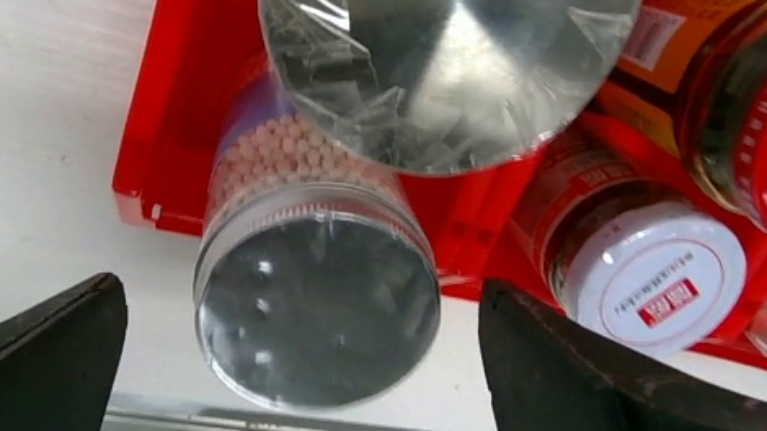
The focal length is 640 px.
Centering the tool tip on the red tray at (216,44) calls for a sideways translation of 0.037 m left.
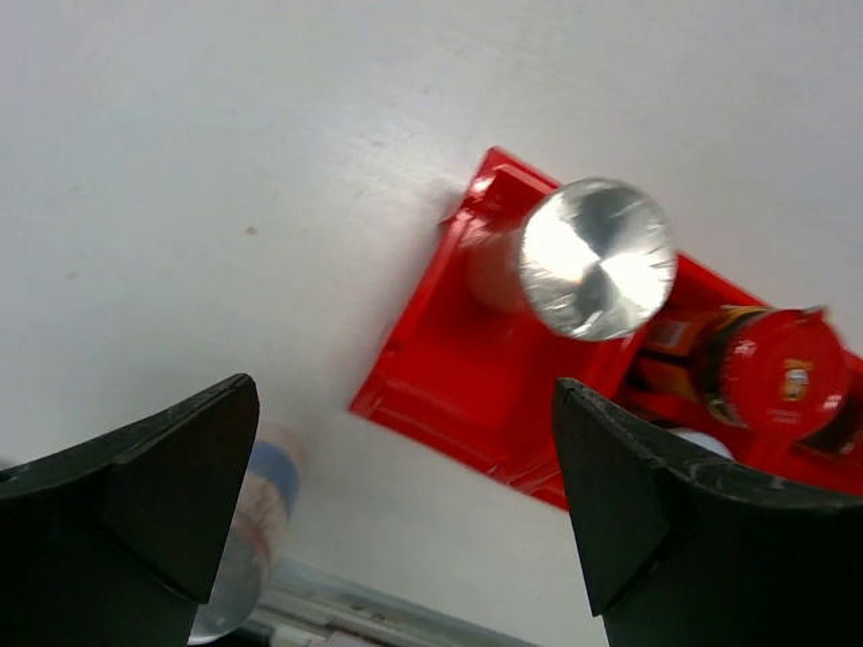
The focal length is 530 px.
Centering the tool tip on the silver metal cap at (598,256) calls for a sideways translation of 0.079 m right.
